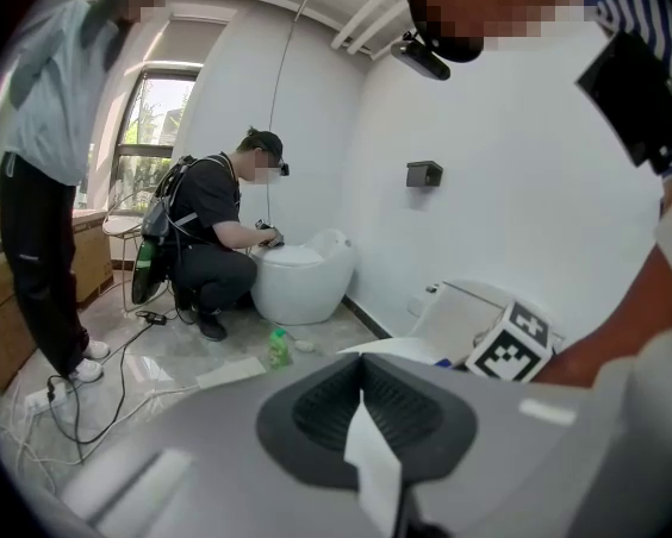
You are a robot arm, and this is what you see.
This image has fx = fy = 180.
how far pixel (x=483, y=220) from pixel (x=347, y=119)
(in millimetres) 1721 mm.
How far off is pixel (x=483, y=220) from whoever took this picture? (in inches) 25 in.
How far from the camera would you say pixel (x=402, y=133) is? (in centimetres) 103 cm.
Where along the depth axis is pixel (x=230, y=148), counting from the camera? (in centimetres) 127 cm.
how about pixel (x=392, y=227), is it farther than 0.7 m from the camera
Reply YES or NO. YES.
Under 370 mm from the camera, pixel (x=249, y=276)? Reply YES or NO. NO.
